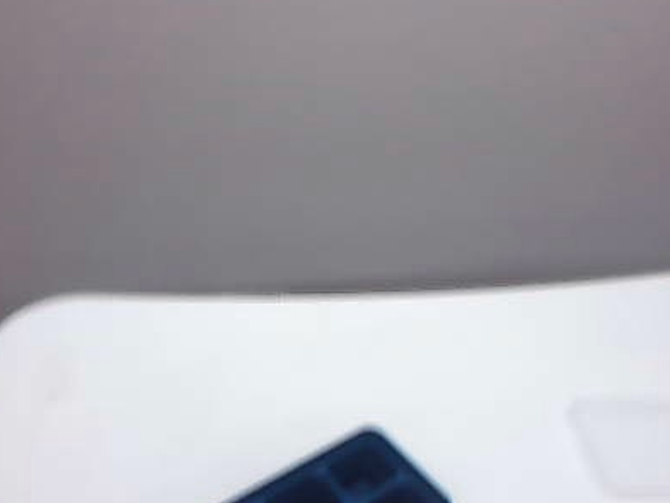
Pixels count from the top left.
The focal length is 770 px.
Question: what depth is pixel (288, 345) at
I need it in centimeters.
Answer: 47.7

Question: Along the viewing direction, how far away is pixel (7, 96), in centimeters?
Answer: 73.7

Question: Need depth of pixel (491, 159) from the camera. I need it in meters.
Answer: 0.868

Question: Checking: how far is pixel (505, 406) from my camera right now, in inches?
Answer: 17.8

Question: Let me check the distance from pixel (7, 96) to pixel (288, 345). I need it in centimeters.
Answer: 42.9

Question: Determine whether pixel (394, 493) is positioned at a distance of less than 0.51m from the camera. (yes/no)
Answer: yes

